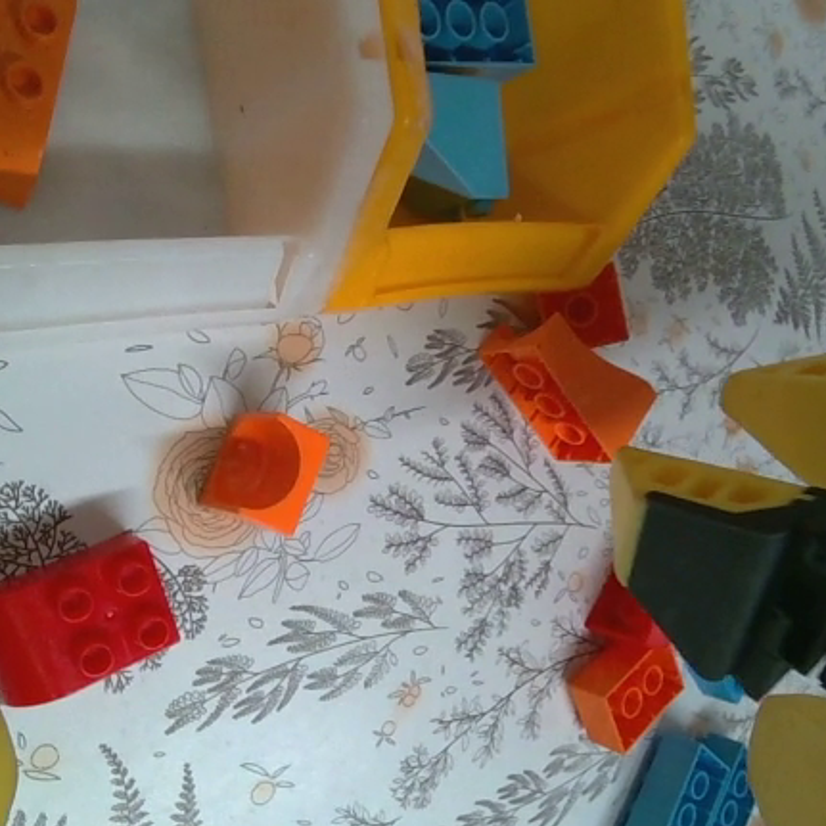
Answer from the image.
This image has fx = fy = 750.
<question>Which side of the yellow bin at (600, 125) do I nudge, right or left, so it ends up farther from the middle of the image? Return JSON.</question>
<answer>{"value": "left"}</answer>
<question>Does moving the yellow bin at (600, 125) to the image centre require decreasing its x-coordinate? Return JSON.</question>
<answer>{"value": "yes"}</answer>
